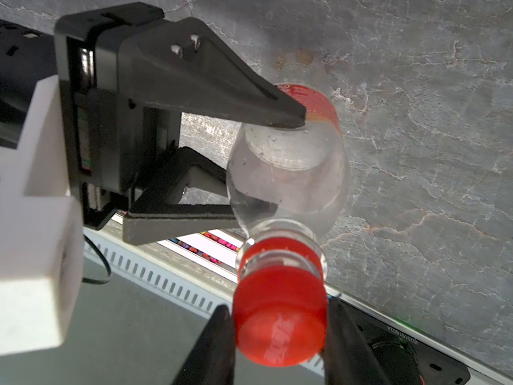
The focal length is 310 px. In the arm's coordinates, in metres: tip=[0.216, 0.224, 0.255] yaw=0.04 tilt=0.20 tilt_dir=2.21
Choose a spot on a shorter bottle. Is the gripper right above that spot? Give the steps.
Shorter bottle: at (275, 269)
Going straight down, the gripper lands at: (278, 325)
Offset right in the picture ~ -0.001 m
Offset up in the picture ~ 0.016 m
Picture right, in the arm's axes = (cos(yaw), sin(yaw)) = (cos(0.04), sin(0.04)) = (0.999, 0.040)
Picture up, in the arm's axes = (-sin(yaw), cos(yaw)) = (-0.040, 0.999)
Move = offset right * picture right + offset up * picture up = -0.001 * (0.999, 0.040) + 0.016 * (-0.040, 0.999) = (-0.002, 0.016) m
Target = tip + move = (0.216, 0.224) + (-0.002, 0.016) = (0.214, 0.240) m
Distance to move = sqrt((-0.002)**2 + 0.016**2) = 0.016 m
Lined up (within 0.02 m)? 0.016 < 0.02, so yes
